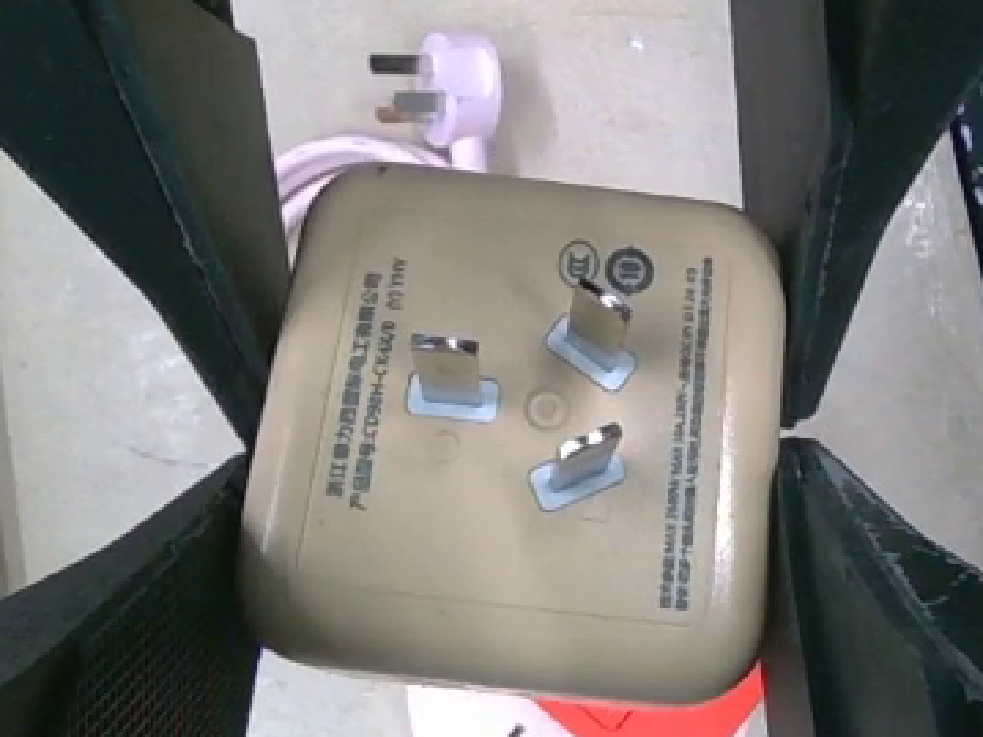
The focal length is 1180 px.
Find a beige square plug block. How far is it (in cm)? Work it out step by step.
Position in the image: (510, 475)
Endpoints: (266, 407), (773, 463)
Span in pixels = √((773 − 266)² + (463 − 407)²) = 510 px
Physical span ≈ 5.5 cm
Distance from the camera = focal length × physical span / span in pixels = 1180 × 5.5 / 510 = 12.7 cm
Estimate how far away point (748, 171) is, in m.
0.150
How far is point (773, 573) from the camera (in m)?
0.130
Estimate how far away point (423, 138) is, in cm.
39.0
